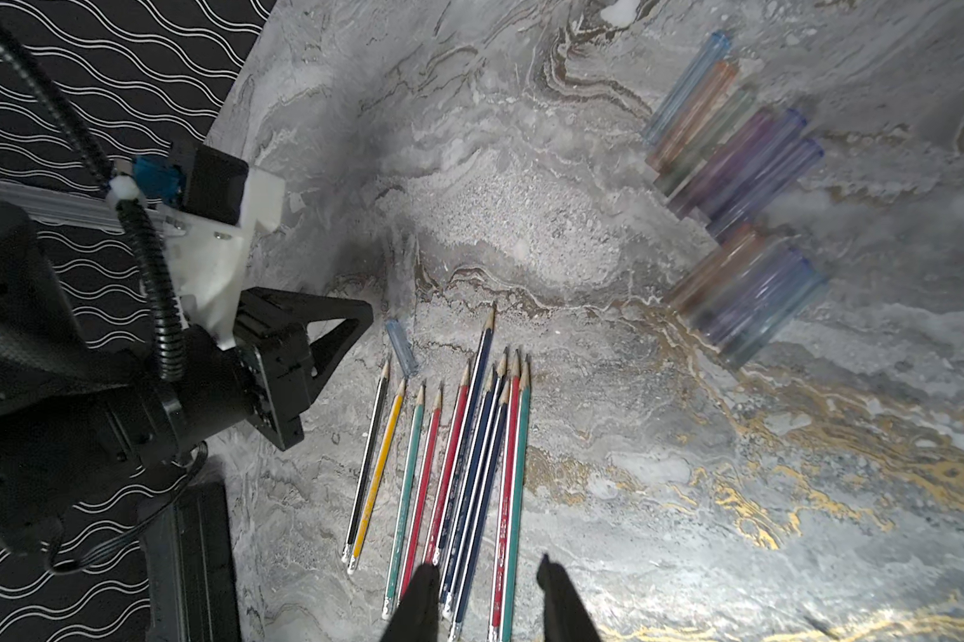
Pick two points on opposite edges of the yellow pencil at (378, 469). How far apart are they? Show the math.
Real span ≈ 17.7 cm
Opposite edges: (350, 573), (404, 378)
Apparent span = √((404 - 350)² + (573 - 378)²) = 202 px
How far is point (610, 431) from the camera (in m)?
0.23
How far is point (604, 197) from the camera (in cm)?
22.7
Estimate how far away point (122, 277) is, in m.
0.76
